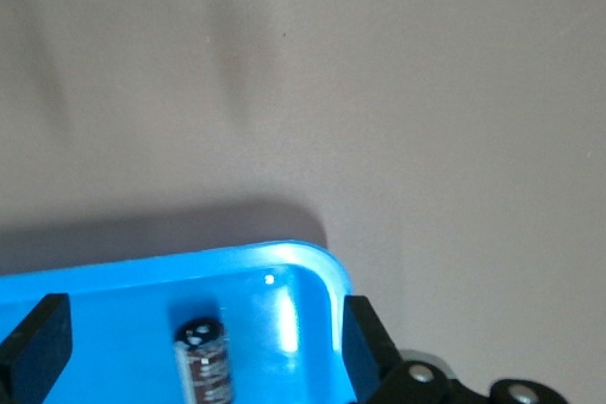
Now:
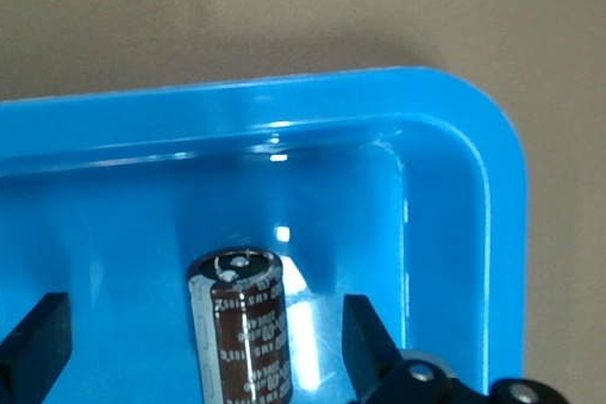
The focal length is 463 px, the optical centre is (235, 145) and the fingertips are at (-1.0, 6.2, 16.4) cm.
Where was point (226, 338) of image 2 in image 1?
[194, 375]
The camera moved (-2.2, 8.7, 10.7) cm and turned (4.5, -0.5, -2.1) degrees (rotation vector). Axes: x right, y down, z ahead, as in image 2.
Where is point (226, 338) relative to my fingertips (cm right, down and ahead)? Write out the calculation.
Same point in image 1: (194, 375)
Lens distortion: small
Corrected for the turn = (194, 375) rotated by (-4.5, 0.5, 2.1) degrees = (187, 420)
Shift in y = 420 - 338 = 82 px
Pixels from centre = 420 - 145 = 275 px
Depth = (focal length * move down - pixels from centre * move ahead) / shift = (463 * 8.7 - 275 * 10.7) / 82 = (4028.1 - 2942.5) / 82 = 1085.6 / 82 = 13.2 cm
Right of the camera = (x - centre x) * depth / focal length = (226 - 235) * 13.2 / 463 = -0.3 cm
Down from the camera = (y - centre y) * depth / focal length = (338 - 145) * 13.2 / 463 = 5.5 cm
From the fingertips = (right, down, depth) - fingertips = (-0.3, 5.5, 13.2) - (-1.0, 6.2, 16.4) = (0.7, -0.7, -3.2) cm
Between the fingers? maybe
